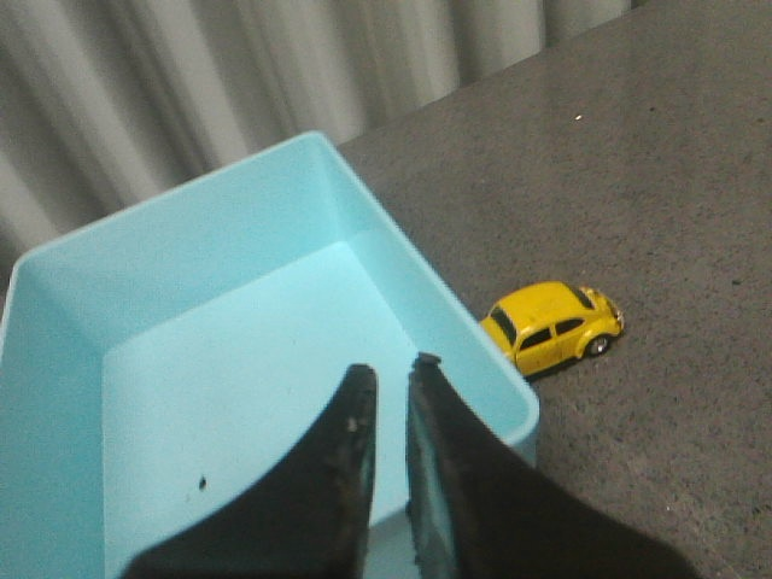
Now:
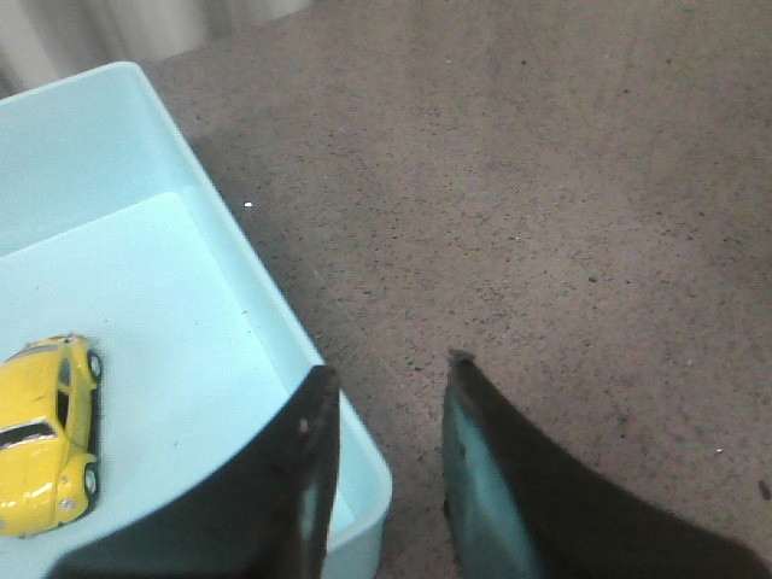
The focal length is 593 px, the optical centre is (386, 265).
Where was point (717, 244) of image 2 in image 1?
out of view
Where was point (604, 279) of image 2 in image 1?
[749, 281]
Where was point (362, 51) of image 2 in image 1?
[498, 119]
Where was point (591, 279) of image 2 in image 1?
[735, 282]
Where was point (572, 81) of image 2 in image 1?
[703, 118]
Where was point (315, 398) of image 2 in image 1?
on the gripper
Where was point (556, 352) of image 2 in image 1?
[702, 348]
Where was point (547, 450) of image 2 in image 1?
on the gripper
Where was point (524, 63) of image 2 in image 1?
[653, 109]
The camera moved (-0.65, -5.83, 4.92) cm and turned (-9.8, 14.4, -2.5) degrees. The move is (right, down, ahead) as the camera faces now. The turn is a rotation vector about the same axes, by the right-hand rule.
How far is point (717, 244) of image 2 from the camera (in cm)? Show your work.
Same point in image 1: out of view, so can't triangulate
Estimated depth ≈ 38.3 cm
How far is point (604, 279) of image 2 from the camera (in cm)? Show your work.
Same point in image 1: (749, 281)
Lens distortion: small
Without the rotation = (749, 281) rotated by (9.8, -14.4, 2.5) degrees = (571, 194)
Shift in y = 194 - 279 = -85 px
Pixels from centre = 194 - 265 = -71 px
Depth = (focal length × move down - pixels from centre × move ahead) / shift = (593 × (-5.83) - (-71) × 4.92) / (-85) = (-3457.19 - (-349.32)) / (-85) = -3107.87 / (-85) = 36.6 cm
